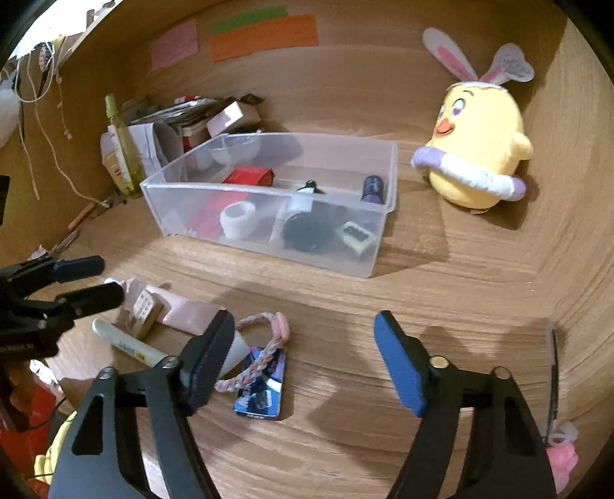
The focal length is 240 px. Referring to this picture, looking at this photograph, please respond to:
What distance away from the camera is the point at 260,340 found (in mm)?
163

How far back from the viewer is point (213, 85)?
14.12 inches

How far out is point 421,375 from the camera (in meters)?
0.063

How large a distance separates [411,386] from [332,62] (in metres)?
0.421

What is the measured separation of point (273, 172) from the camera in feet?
1.022

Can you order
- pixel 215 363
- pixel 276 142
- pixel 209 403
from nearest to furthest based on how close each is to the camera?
pixel 215 363 → pixel 209 403 → pixel 276 142

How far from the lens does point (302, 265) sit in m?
0.217

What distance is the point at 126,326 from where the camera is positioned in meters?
0.158

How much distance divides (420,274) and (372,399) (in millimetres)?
120

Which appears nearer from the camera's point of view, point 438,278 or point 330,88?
point 438,278

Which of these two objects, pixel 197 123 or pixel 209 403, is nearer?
pixel 209 403

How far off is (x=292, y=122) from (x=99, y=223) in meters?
0.418

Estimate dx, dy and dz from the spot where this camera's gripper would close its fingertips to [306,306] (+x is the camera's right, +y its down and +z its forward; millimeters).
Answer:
(1, 4, 54)

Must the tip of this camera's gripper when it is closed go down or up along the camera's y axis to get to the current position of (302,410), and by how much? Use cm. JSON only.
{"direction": "down", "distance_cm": 5.9}

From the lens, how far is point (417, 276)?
0.641 feet

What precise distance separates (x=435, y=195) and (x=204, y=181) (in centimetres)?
33.1

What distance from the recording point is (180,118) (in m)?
0.301

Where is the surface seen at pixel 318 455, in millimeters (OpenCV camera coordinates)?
(9, 116, 101)

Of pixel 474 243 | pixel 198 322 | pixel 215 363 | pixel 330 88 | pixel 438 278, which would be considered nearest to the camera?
pixel 215 363

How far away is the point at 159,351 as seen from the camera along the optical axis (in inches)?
6.09

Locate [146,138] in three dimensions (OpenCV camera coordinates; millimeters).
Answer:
(-259, -192, 295)

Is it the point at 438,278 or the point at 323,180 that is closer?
the point at 438,278

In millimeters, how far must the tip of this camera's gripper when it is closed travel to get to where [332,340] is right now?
43

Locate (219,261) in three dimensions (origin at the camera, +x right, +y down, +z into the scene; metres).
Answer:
(-0.083, 0.007, 0.227)

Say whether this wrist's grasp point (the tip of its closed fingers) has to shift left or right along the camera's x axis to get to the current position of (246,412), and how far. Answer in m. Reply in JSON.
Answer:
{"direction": "left", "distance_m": 0.035}

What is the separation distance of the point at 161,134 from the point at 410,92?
1.342ft

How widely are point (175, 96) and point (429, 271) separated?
0.577 m
